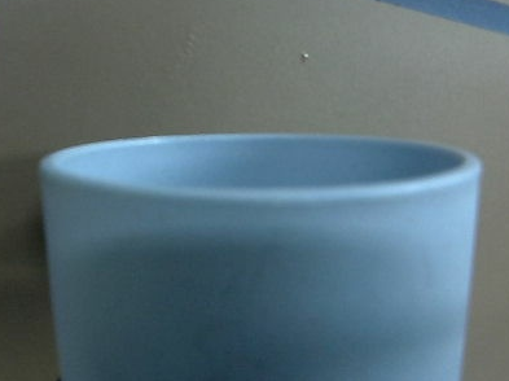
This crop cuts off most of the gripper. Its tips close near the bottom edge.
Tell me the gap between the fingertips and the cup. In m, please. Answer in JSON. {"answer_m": 0.057}
